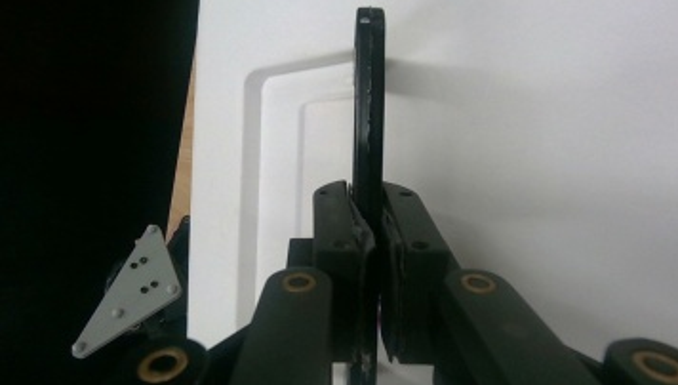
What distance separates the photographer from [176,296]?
270mm

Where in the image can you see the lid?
[541, 155]

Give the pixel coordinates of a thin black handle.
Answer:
(368, 86)

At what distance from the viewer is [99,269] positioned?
92.6 centimetres

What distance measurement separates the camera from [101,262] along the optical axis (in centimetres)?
92.6

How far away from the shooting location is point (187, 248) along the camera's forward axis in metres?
0.339

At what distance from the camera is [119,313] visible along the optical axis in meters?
0.259
